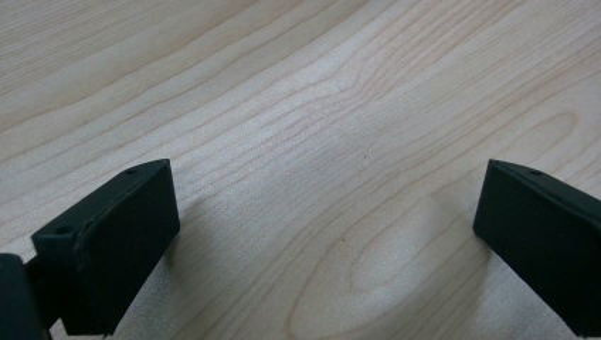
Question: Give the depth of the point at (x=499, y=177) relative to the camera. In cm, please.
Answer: about 7.9 cm

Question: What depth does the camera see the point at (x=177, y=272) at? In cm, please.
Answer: about 9.5 cm

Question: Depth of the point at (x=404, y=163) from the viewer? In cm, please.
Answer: about 11.1 cm

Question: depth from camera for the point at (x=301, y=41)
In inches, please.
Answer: about 5.3 in

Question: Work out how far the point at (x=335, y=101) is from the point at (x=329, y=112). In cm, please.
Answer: about 0.6 cm

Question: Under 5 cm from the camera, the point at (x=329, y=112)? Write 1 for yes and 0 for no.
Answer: 0

